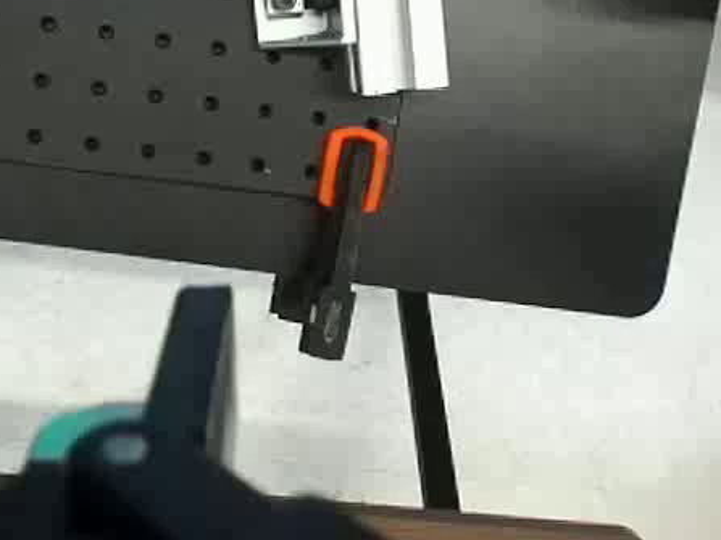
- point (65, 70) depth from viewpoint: 53.4 cm.
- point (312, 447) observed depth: 135.9 cm.
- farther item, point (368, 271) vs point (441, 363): Point (441, 363).
